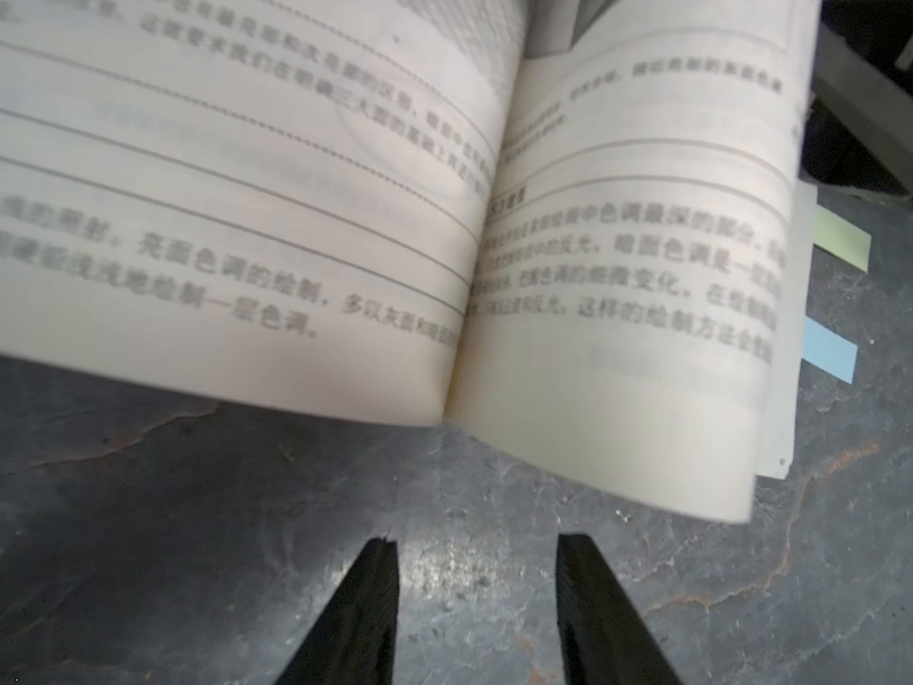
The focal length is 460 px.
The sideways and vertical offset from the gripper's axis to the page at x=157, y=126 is 5.4 cm to the left and 7.8 cm up.
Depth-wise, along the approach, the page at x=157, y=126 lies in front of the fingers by 2.2 cm.
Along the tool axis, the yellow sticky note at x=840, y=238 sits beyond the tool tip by 17.5 cm.
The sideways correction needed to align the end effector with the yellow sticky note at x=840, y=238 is 20.1 cm to the right.
